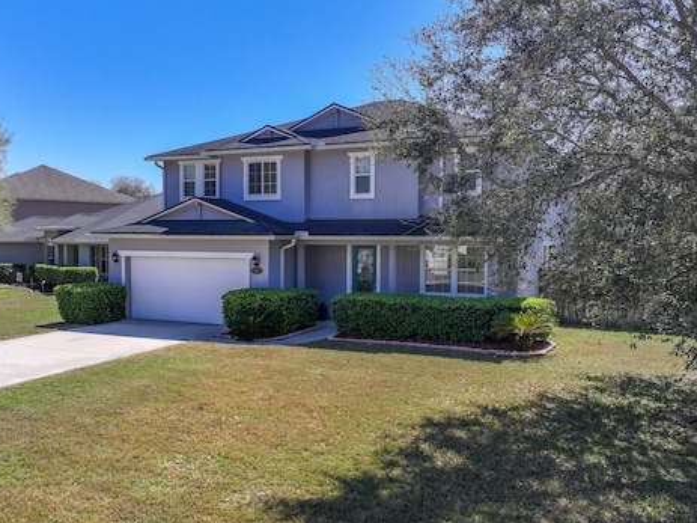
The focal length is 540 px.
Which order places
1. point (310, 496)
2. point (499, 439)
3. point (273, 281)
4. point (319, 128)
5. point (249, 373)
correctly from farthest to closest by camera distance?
point (319, 128), point (273, 281), point (249, 373), point (499, 439), point (310, 496)

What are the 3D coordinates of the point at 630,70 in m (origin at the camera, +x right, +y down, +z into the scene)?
(3.34, -2.27, 6.63)

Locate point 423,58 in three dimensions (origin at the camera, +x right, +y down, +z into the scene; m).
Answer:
(1.10, -2.99, 8.17)

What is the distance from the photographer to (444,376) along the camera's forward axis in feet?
31.7

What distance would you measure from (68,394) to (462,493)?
599 centimetres

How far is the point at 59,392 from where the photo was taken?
7975mm

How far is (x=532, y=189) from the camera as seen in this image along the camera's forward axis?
6.63 metres

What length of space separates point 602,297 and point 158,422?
5.95m

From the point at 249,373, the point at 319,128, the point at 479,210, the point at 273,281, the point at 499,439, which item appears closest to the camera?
the point at 499,439

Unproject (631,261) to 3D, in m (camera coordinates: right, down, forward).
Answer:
(3.06, 0.01, 5.93)

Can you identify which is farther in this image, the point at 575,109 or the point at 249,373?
the point at 249,373

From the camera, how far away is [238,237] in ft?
49.6

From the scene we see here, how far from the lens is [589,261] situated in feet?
22.1

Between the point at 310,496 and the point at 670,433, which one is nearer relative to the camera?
the point at 310,496

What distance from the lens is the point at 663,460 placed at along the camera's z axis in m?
6.03

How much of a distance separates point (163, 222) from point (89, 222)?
16.0m

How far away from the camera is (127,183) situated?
74.2 meters

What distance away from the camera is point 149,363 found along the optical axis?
10078 mm

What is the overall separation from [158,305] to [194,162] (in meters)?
5.30

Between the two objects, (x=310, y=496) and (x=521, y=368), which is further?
(x=521, y=368)

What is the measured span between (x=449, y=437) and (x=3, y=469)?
481 centimetres

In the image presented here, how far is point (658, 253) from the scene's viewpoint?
5574 mm

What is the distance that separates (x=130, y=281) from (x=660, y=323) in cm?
1520
